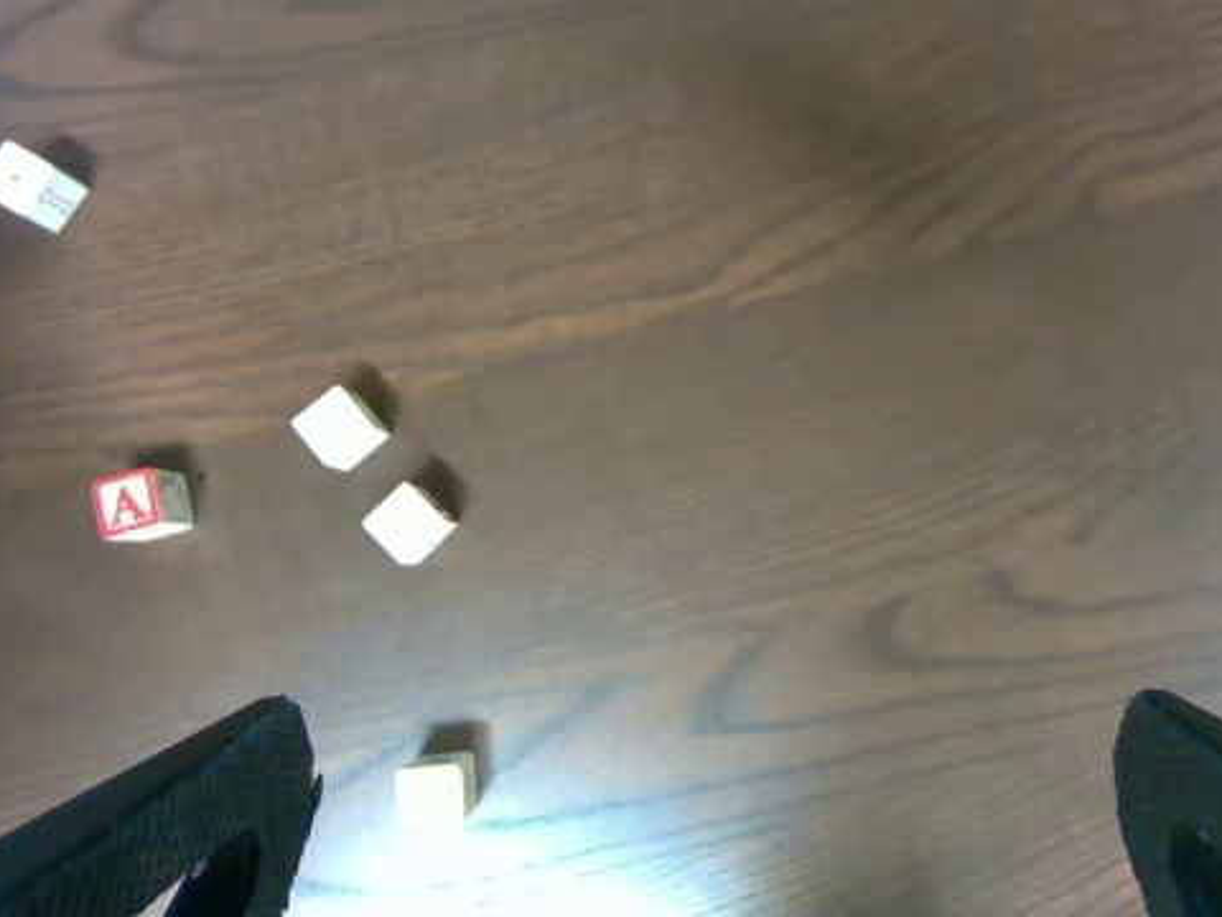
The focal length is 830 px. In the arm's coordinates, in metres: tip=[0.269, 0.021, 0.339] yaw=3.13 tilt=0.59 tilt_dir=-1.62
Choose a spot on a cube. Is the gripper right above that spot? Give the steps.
Cube: at (138, 497)
Going straight down, the gripper lands at: (685, 628)
Gap right in the image ≈ -0.274 m
Gap up in the image ≈ 0.063 m
Image right, in the arm's axes = (cos(yaw), sin(yaw)) = (cos(3.13), sin(3.13)) = (-1.000, 0.012)
Image up, in the arm's axes = (-sin(yaw), cos(yaw)) = (-0.012, -1.000)
Move = gap right * image right + gap up * image up = -0.274 * (-1.000, 0.012) + 0.063 * (-0.012, -1.000) = (0.273, -0.066) m
New position = tip + move = (0.269, 0.021) + (0.273, -0.066) = (0.542, -0.045) m
Length of the move = sqrt(0.273^2 + (-0.066)^2) = 0.281 m
Lined up (within 0.02 m)? 0.281 >= 0.02, so no
